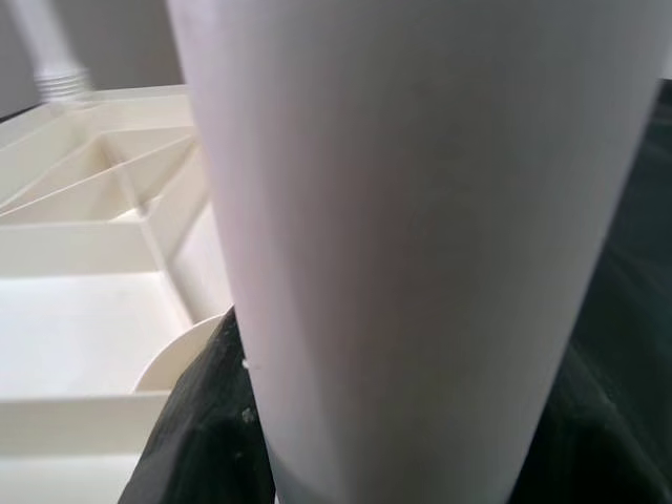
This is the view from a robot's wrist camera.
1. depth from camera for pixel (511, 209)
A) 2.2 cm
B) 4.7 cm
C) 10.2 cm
B
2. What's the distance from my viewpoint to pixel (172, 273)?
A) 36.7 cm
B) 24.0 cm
B
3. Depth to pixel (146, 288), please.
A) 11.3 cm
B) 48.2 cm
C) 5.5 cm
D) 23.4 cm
D
